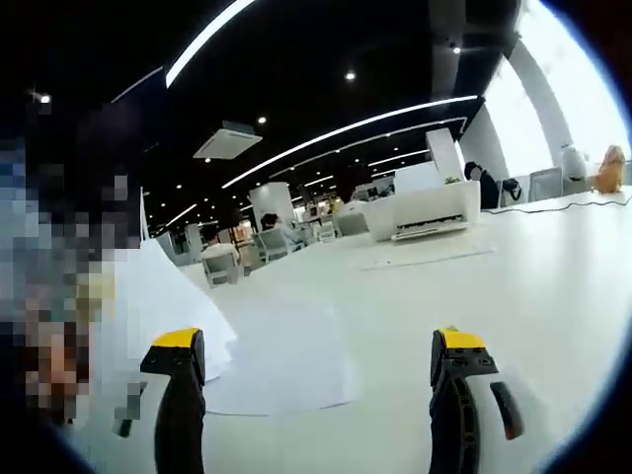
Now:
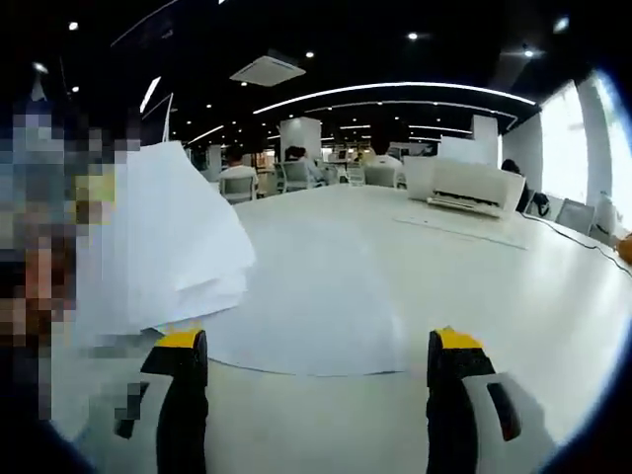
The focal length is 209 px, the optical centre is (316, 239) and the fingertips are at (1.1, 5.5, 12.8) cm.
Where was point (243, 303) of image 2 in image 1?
[230, 370]
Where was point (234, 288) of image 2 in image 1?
[221, 359]
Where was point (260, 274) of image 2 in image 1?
[241, 346]
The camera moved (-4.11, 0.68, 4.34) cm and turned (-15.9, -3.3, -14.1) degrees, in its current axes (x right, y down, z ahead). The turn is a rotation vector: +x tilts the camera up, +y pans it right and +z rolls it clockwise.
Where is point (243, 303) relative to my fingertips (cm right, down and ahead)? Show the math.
Match in image 1: (230, 370)
Lens distortion: too large to triangulate
Depth by eye ≈ 15.9 cm
Right of the camera ≈ -6.1 cm
Down from the camera ≈ 5.3 cm
Offset = (right, down, depth) - fingertips = (-6.1, 5.3, 15.9) - (1.1, 5.5, 12.8) = (-7.2, -0.2, 3.1) cm
Is that point where the fingertips would close? no
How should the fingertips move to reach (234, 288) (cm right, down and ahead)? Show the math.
Match in image 1: (221, 359)
Lens distortion: too large to triangulate
Depth by eye ≈ 16.9 cm
Right of the camera ≈ -7.2 cm
Down from the camera ≈ 4.3 cm
Offset = (right, down, depth) - fingertips = (-7.2, 4.3, 16.9) - (1.1, 5.5, 12.8) = (-8.3, -1.2, 4.1) cm
Is that point where the fingertips would close? no
